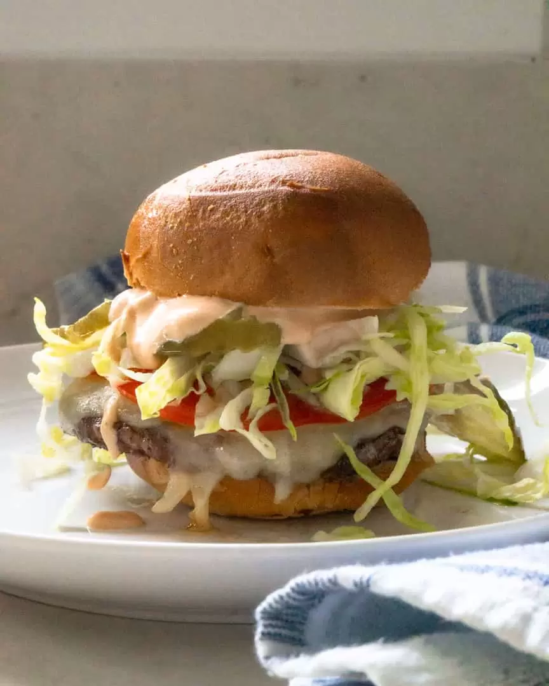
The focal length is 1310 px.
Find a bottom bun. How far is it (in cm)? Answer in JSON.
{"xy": [297, 499], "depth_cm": 42.9}
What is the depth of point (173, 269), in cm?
43.2
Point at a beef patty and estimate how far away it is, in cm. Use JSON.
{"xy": [163, 455], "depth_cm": 43.2}
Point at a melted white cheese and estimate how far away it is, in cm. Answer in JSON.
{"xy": [232, 445], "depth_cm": 42.6}
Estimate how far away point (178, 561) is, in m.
0.37
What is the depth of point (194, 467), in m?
0.43
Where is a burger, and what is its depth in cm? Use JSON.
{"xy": [269, 345], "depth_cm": 41.8}
